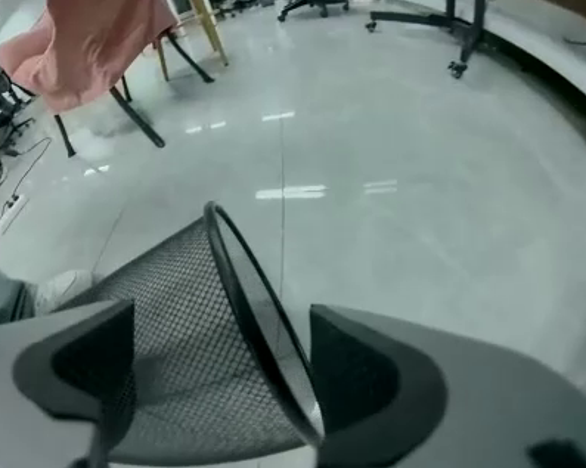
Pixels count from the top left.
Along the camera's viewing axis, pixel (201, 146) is 55.6 centimeters out.
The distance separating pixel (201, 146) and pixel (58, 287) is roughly 49.8 centimeters.
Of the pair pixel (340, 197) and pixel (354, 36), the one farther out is pixel (354, 36).
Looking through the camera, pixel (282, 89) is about 68.5 centimeters away.
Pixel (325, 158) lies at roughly 48.1 centimeters from the camera.
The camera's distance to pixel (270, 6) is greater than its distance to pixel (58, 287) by 204.9 centimeters.
